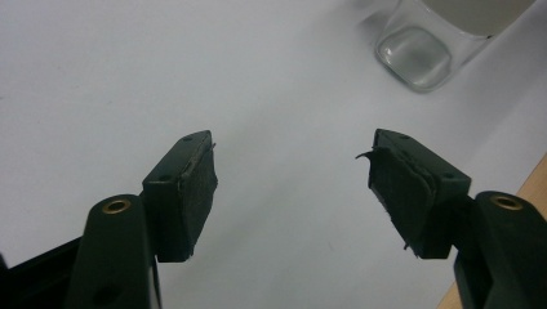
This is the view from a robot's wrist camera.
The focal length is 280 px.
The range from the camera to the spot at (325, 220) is 20.3 cm.
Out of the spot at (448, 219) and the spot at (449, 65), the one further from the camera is the spot at (449, 65).
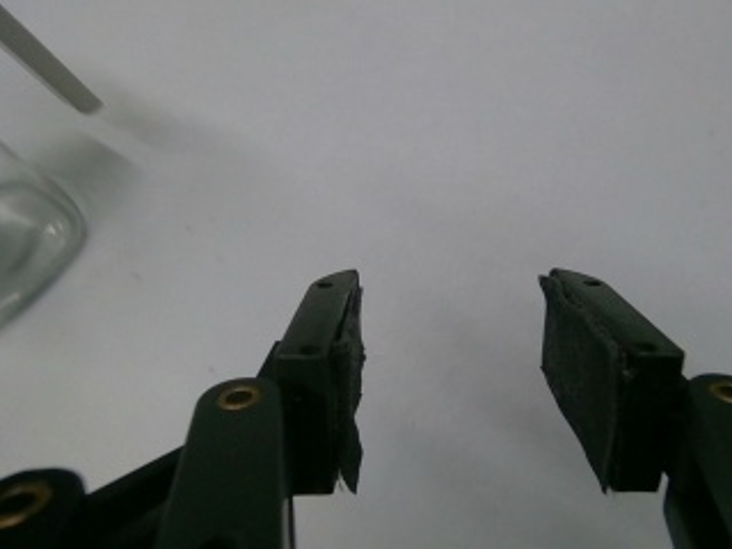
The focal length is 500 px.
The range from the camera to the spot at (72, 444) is 18.8 cm.
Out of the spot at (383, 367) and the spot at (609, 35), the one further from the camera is the spot at (609, 35).
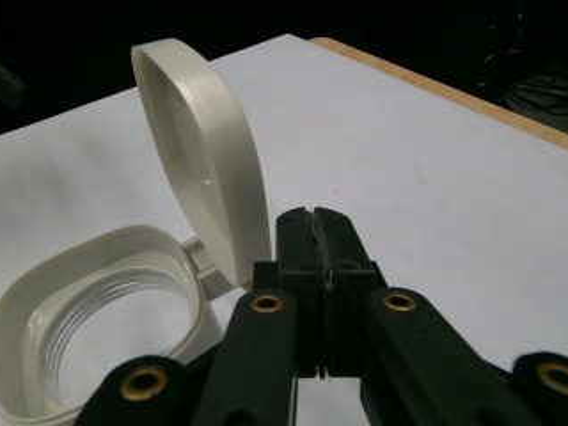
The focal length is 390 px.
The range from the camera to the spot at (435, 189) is 32.5 cm.
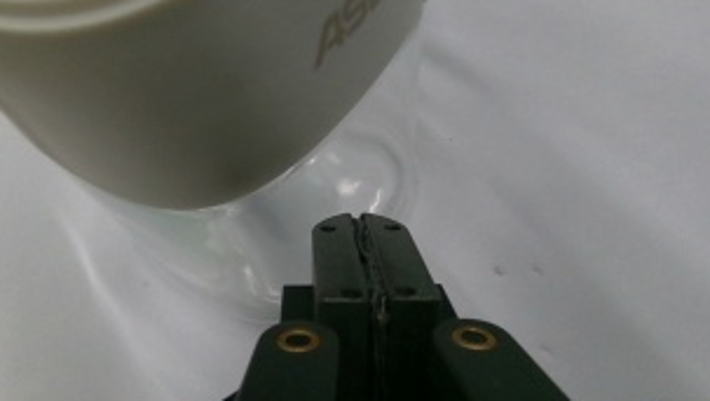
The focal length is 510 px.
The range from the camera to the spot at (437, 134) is 16.9 cm.
